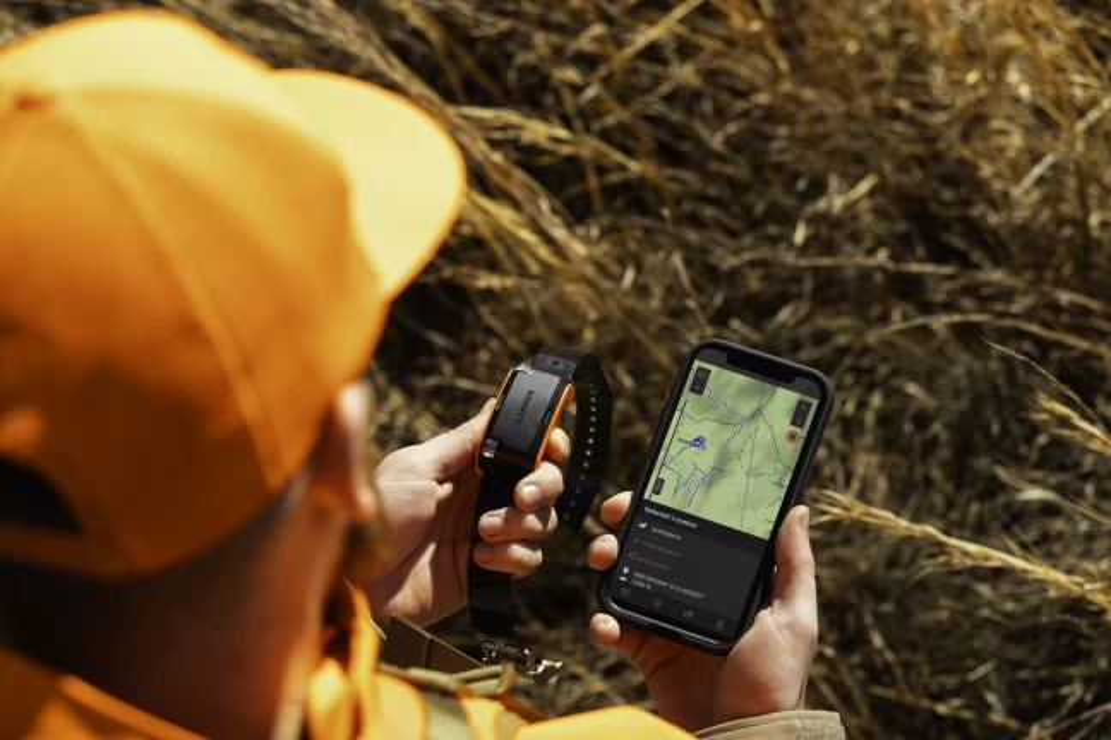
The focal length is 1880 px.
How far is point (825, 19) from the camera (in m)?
1.144
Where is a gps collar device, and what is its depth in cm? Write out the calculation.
Position in the image: (523, 456)
Endpoints: (492, 662), (564, 350)
Apparent size = √((564 - 492)² + (662 - 350)²) = 320 px
Actual size ≈ 15.1 cm
Depth = focal length × actual size / apparent size = 1880 × 15.1 / 320 = 88.7 cm
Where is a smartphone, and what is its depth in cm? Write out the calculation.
Position in the image: (715, 494)
Endpoints: (660, 634), (770, 357)
Apparent size = √((770 - 660)² + (634 - 357)²) = 298 px
Actual size ≈ 14.3 cm
Depth = focal length × actual size / apparent size = 1880 × 14.3 / 298 = 90.2 cm
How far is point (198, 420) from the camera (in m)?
0.599
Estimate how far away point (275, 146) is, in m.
0.607
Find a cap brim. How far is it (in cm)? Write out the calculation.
Position in the image: (386, 168)
Endpoints: (333, 74), (432, 254)
Apparent size = √((432 - 333)² + (254 - 74)²) = 205 px
Actual size ≈ 7.5 cm
Depth = focal length × actual size / apparent size = 1880 × 7.5 / 205 = 68.8 cm
